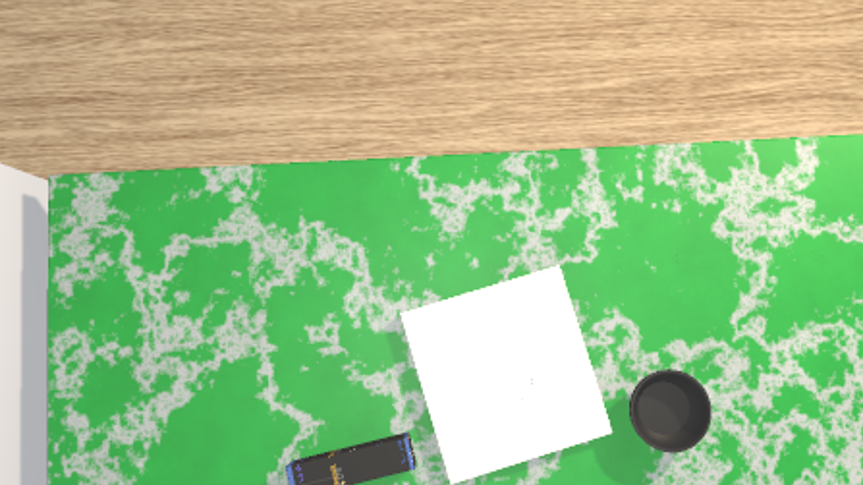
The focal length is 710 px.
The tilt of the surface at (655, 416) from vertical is 90°.
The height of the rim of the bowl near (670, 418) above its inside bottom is 2.4 centimetres.
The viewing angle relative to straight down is 6°.
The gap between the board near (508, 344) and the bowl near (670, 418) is 2.1 centimetres.
